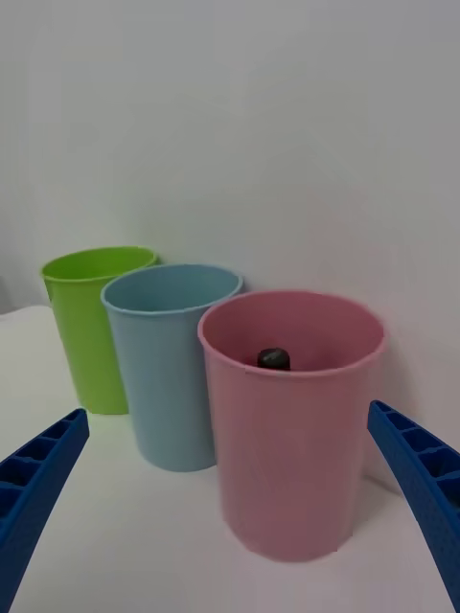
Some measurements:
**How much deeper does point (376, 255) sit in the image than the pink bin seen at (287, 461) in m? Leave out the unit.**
0.052

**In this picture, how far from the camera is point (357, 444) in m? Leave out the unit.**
0.323

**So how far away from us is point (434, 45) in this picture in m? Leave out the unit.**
0.278

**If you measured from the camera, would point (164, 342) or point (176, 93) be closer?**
point (164, 342)

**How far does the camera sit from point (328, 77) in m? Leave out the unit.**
0.334

